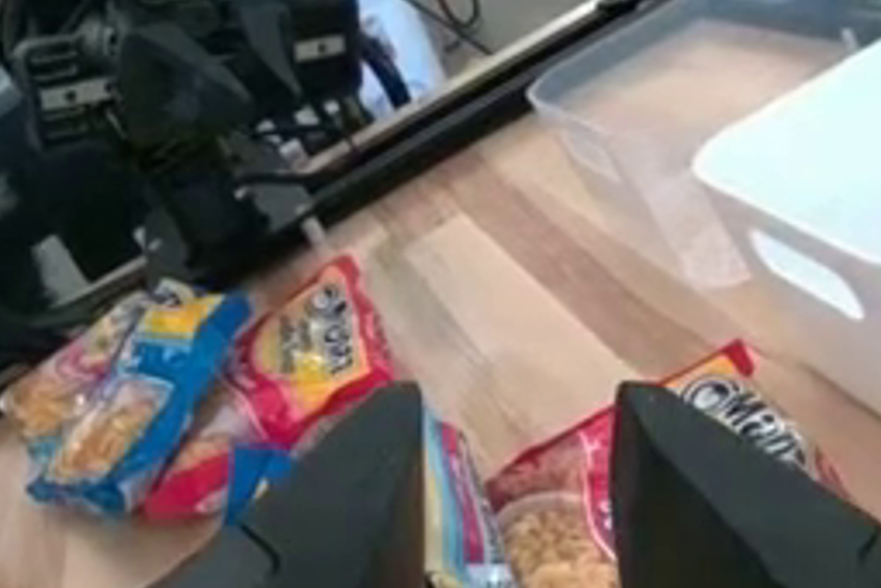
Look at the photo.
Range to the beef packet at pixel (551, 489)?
Roughly 334 millimeters.

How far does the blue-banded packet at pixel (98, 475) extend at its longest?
Roughly 116 millimeters.

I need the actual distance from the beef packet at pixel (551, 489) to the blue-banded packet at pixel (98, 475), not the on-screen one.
Roughly 245 millimeters.

